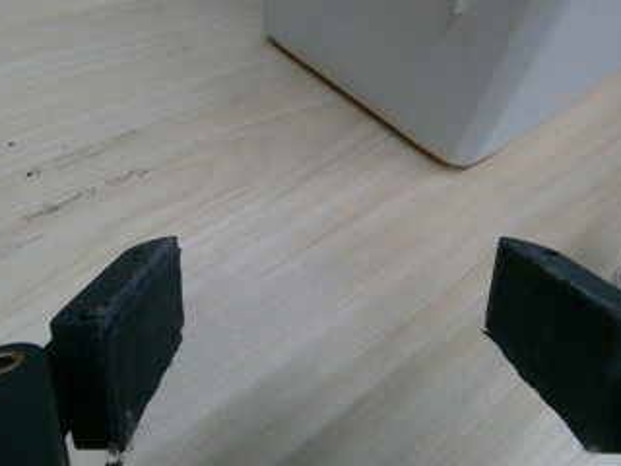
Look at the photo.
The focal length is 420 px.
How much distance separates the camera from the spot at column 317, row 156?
202 mm, roughly.

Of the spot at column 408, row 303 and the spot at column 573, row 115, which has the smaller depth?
The spot at column 408, row 303 is the nearer one.

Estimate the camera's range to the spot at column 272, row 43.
Somewhere near 259 mm.

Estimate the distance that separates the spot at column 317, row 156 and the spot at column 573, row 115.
About 156 mm.

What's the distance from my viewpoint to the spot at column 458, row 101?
Depth: 170 mm.

